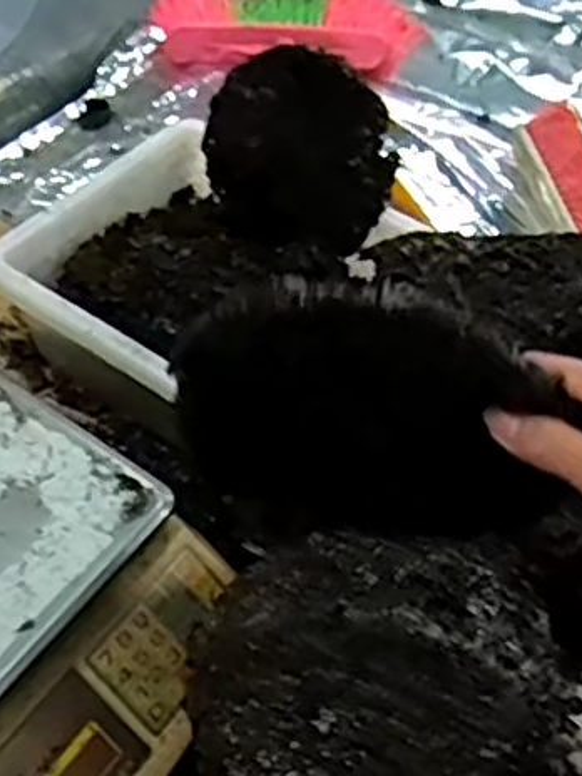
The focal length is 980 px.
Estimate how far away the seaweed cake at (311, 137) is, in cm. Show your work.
Opposite edges: (301, 44), (301, 245)
Actual span ≈ 17.7 cm
Apparent span = 245 - 44 = 201 px
Distance from the camera = focal length * actual span / apparent span = 980 * 17.7 / 201 = 86.3 cm
